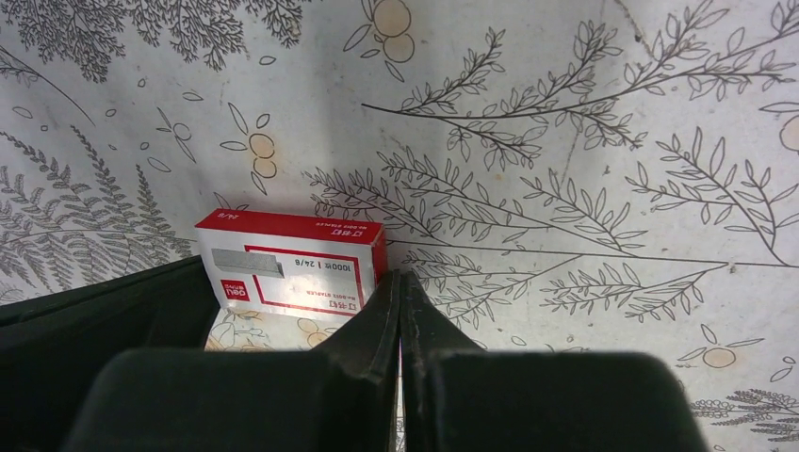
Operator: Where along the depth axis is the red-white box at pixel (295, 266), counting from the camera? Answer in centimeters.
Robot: Approximately 14.2 cm.
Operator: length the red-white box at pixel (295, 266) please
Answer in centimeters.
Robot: Estimated 6.8 cm.
